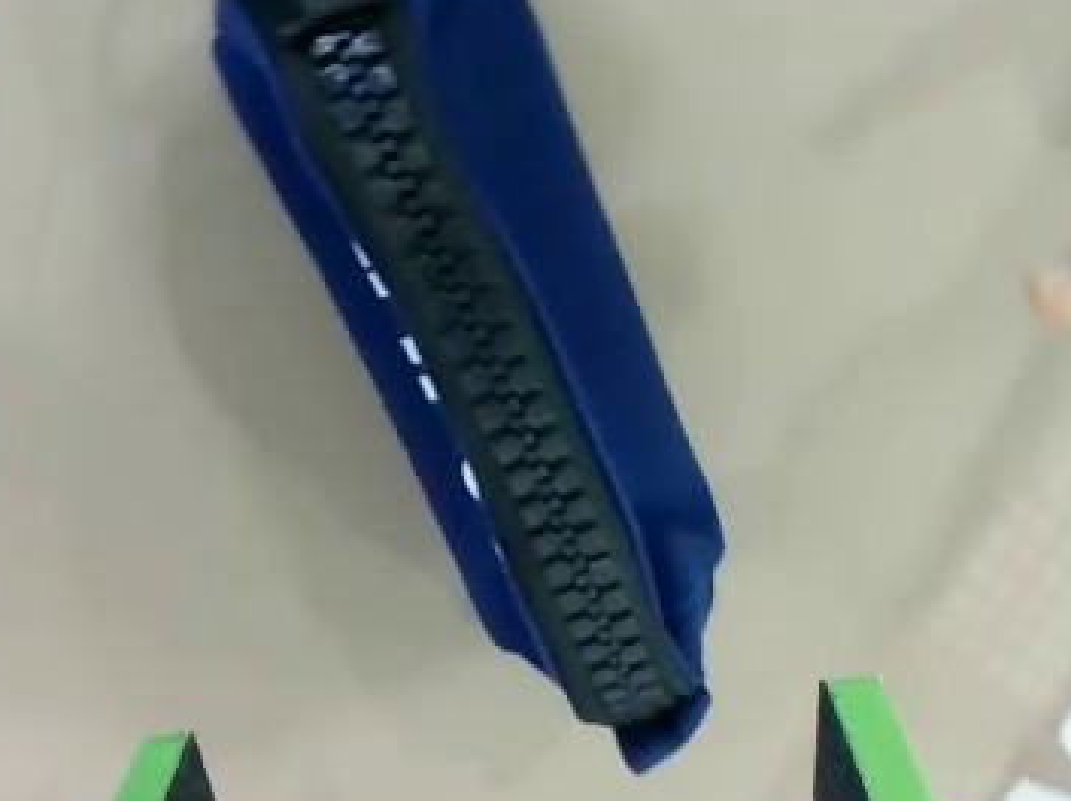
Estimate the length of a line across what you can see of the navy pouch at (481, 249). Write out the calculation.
Real size ≈ 7.3 cm
Endpoints: (344, 316), (595, 194)
Size in pixels = √((595 − 344)² + (316 − 194)²) = 279 px
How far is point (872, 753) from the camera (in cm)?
11.1
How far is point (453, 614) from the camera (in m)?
0.34
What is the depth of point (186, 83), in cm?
28.8
